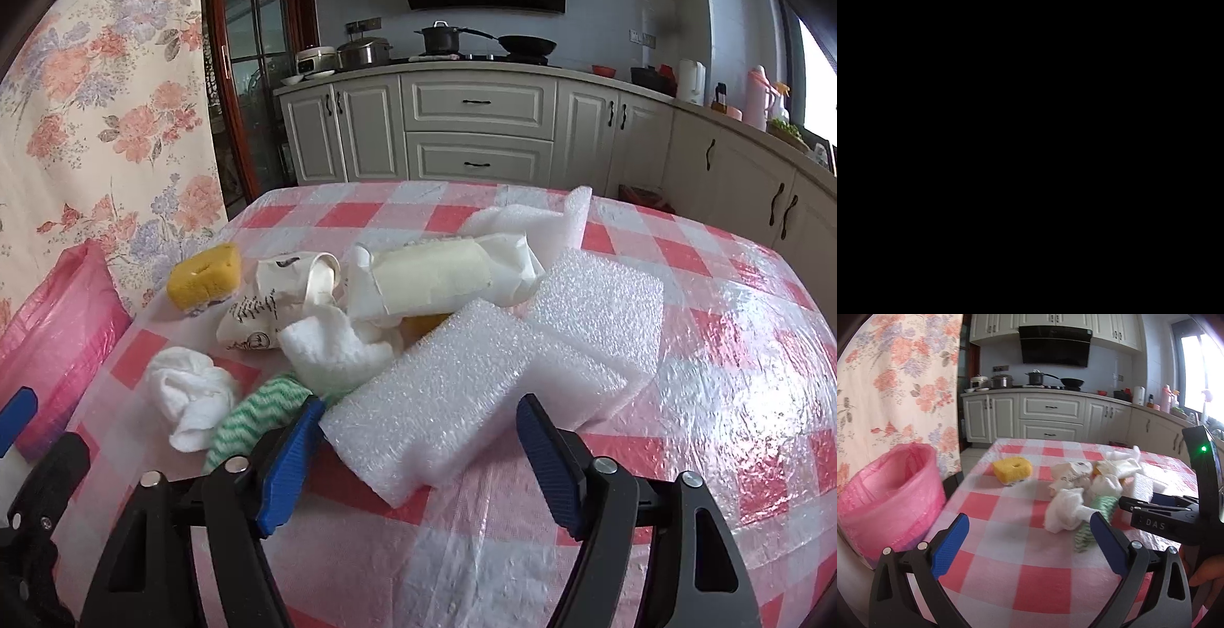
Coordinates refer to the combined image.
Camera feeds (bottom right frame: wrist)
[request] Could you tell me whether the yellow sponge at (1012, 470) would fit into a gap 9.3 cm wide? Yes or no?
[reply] yes
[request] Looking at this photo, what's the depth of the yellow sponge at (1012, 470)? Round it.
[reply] 26 cm
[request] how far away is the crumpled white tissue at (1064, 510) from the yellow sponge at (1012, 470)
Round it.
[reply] 13 cm
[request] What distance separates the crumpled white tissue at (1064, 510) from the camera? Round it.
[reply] 17 cm
